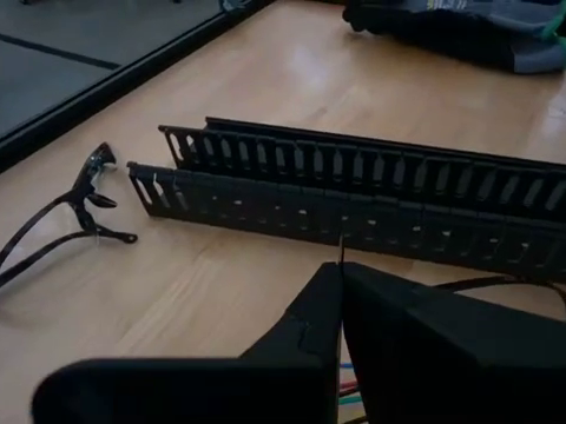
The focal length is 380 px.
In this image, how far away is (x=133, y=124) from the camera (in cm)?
38.0

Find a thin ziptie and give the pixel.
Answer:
(340, 250)

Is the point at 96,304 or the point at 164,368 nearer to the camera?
the point at 164,368

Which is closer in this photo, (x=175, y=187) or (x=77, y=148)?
(x=175, y=187)

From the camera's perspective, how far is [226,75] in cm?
43.2

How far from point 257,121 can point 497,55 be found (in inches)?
10.17

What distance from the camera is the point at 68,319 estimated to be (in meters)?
0.236

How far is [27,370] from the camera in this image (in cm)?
21.6

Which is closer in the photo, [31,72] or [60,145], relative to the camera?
[60,145]

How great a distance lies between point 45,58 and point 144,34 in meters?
0.622

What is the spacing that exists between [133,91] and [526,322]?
0.449 m

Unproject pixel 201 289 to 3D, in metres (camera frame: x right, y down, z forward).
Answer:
(-0.050, 0.048, 0.241)

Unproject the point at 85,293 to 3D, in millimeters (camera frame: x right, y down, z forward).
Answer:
(-124, 52, 248)

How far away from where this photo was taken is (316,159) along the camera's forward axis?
0.270 metres

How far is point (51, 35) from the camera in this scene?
2.729 meters

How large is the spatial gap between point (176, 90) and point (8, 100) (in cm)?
226.5

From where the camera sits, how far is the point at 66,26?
9.270ft

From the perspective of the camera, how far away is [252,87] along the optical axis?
0.408 meters
